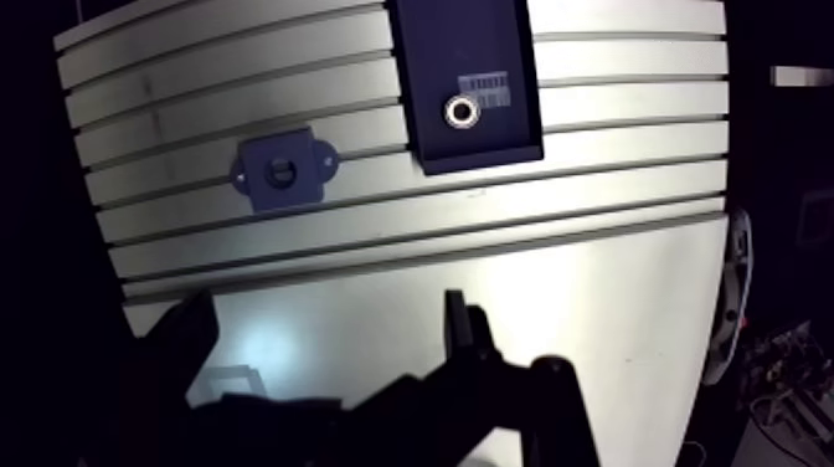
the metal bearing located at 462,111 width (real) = 3.6 centimeters.
